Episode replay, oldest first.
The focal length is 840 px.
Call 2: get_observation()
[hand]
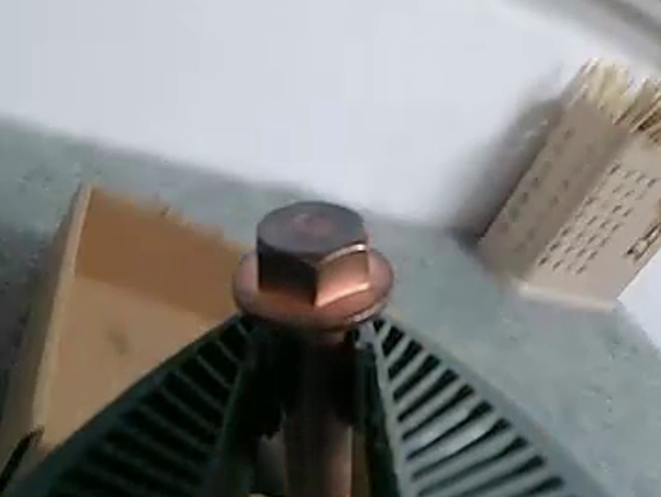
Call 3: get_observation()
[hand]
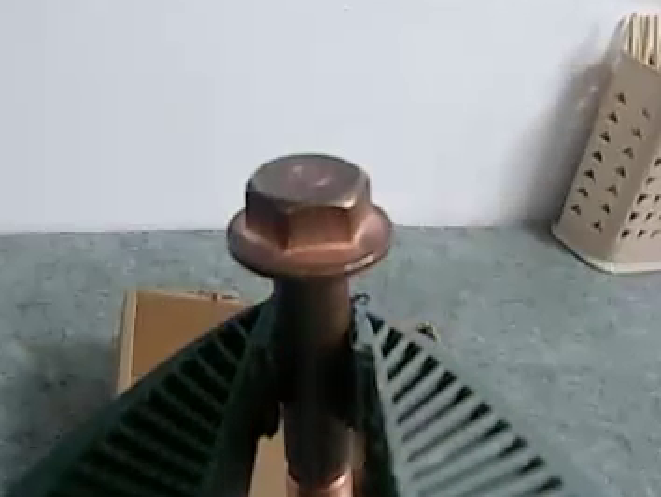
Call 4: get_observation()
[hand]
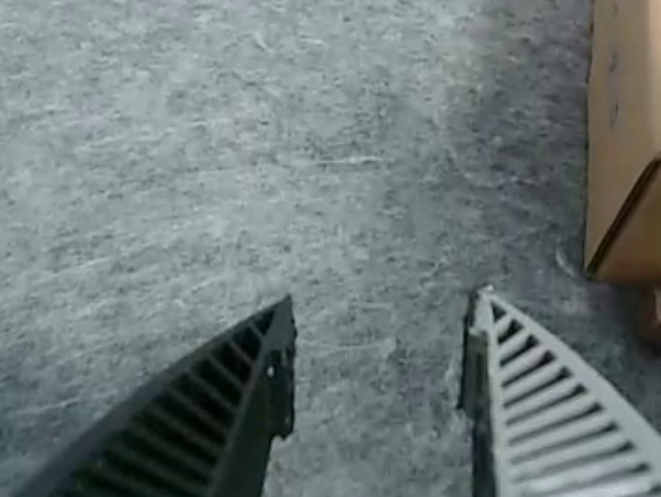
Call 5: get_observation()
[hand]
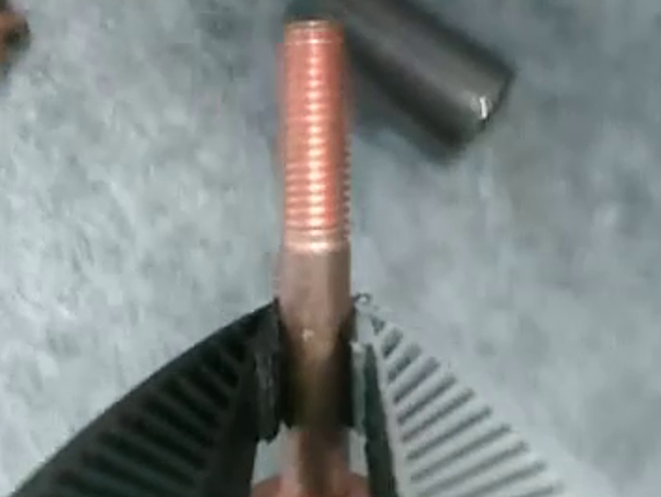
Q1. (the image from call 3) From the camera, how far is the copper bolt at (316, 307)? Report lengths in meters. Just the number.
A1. 0.117

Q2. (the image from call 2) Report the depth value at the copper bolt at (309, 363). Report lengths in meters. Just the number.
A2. 0.120

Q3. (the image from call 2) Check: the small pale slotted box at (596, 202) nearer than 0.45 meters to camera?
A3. Nope.

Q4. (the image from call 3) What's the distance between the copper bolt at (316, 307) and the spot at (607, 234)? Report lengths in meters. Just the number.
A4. 0.589

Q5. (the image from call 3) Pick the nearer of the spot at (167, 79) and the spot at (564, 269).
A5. spot at (167, 79)

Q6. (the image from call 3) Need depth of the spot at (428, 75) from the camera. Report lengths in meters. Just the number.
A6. 0.576

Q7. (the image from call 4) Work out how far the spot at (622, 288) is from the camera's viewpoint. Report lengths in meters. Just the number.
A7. 0.226

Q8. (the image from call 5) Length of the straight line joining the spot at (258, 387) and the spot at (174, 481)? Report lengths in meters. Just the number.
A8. 0.025

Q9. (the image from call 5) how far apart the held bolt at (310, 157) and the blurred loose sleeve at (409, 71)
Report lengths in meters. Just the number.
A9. 0.021

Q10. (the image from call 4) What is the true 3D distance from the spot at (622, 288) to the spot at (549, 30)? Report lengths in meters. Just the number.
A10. 0.108

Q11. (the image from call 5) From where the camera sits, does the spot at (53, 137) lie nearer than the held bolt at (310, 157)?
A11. Nope.

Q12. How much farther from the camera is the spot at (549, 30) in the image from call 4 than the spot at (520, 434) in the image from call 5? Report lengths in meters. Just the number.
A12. 0.196

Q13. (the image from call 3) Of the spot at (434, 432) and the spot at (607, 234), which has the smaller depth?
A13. spot at (434, 432)

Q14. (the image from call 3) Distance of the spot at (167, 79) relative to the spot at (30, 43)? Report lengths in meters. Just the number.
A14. 0.079

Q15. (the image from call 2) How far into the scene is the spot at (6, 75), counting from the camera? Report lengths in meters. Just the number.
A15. 0.473

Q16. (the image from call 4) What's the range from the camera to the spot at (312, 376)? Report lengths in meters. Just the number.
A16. 0.202

